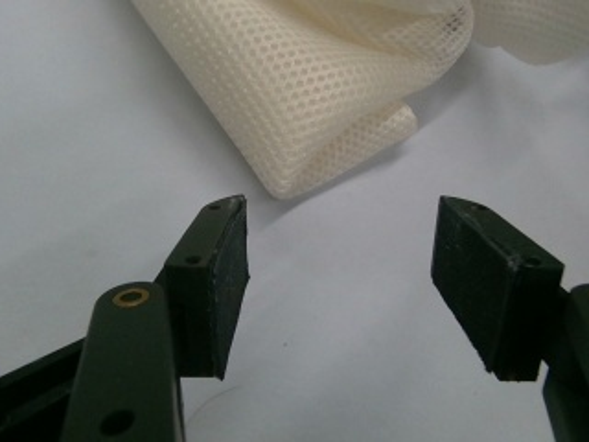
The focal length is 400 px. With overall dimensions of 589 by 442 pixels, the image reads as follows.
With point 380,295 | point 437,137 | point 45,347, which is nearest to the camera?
point 45,347

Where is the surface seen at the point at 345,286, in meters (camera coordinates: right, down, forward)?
(0.022, 0.029, 0.174)

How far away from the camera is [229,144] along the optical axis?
0.614 ft

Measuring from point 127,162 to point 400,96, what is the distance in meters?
0.13

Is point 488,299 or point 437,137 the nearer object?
point 488,299

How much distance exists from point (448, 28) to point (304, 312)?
15.1 centimetres

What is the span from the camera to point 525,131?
0.24 m

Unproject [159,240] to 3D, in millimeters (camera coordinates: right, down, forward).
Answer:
(-54, 8, 161)

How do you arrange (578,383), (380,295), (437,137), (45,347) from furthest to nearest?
(437,137)
(380,295)
(45,347)
(578,383)

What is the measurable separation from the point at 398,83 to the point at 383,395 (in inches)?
5.54

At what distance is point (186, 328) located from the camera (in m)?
0.08

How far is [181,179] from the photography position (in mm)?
174

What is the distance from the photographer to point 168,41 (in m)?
0.18

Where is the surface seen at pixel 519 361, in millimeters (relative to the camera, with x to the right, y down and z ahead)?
(45, 28, 78)

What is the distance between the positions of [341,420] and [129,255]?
0.339 feet

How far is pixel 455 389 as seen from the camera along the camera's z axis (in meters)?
0.17

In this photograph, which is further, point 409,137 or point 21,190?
point 409,137

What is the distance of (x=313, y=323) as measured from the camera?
0.16m

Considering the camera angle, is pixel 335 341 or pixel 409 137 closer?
pixel 335 341

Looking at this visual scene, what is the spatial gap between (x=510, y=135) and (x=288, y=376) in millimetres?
195

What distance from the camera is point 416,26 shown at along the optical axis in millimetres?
190

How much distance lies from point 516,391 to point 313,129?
0.14 m

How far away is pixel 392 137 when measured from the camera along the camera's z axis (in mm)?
199
